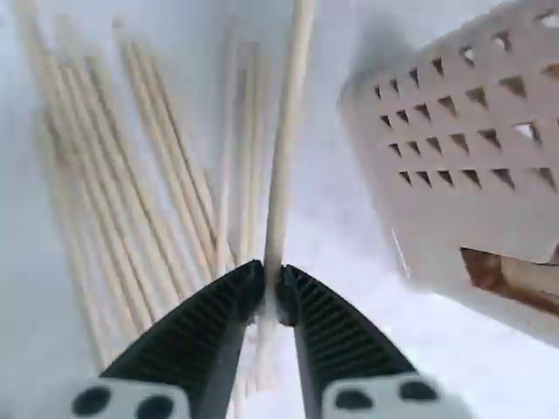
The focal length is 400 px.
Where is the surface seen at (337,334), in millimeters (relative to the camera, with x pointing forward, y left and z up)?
(97, -15, -32)

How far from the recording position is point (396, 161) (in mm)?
236

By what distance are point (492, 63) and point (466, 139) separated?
0.118 feet

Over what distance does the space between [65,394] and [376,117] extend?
0.695 feet

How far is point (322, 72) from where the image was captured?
25.7 cm

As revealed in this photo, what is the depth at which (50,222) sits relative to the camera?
0.681ft

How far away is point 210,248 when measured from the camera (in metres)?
0.237

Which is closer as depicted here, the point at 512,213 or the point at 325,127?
the point at 512,213

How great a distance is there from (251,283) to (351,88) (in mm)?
181

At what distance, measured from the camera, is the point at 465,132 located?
17.6cm

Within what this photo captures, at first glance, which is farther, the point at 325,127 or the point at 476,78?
the point at 325,127

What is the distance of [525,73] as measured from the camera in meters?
0.139

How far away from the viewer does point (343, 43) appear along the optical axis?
262mm

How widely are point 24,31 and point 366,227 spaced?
0.227m

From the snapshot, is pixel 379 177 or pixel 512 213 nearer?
pixel 512 213

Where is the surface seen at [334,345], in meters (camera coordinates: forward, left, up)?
(0.093, -0.014, -0.033)

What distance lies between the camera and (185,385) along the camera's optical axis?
0.266 feet

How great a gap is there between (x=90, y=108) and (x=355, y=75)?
16.5cm

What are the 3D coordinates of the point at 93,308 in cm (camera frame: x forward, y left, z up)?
(21.6, 9.8, -5.7)

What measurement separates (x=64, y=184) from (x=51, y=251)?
36 millimetres

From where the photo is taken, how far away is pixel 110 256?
0.218 m
